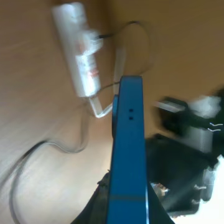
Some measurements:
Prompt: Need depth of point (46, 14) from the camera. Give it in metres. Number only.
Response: 0.41

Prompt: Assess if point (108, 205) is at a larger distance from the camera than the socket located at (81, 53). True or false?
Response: False.

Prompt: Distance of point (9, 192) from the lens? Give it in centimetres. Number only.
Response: 30

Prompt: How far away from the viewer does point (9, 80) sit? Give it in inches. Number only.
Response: 12

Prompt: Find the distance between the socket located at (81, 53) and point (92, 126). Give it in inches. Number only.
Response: 8

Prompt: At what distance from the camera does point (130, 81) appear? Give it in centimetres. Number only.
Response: 11

